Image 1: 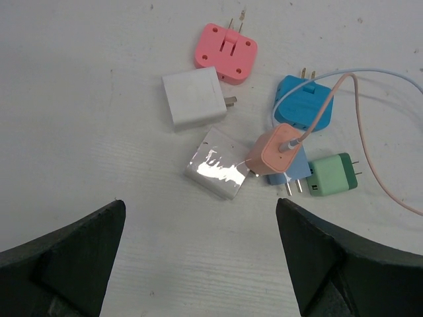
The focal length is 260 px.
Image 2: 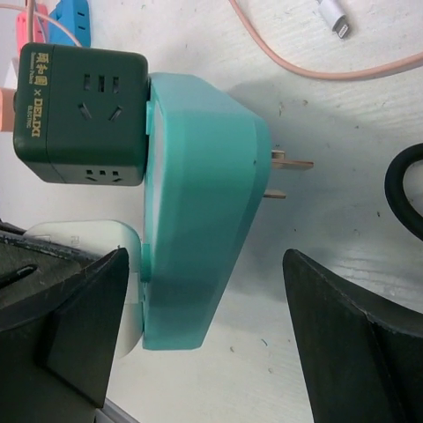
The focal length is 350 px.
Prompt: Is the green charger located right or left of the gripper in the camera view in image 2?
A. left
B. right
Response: A

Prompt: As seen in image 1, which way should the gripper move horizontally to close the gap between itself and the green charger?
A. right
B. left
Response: A

